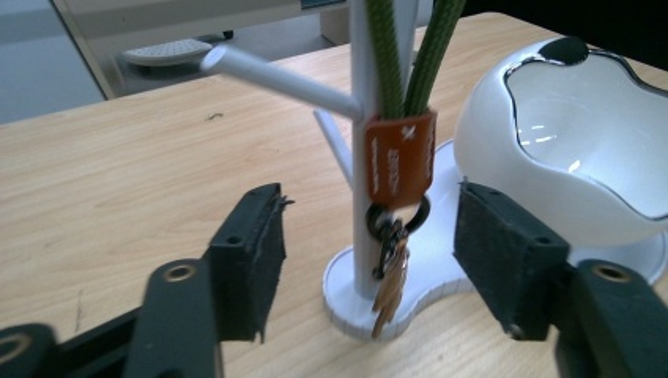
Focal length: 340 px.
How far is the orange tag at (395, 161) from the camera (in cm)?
11.8
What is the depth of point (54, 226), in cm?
25.6
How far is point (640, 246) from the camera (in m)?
0.222
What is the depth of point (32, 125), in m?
0.357
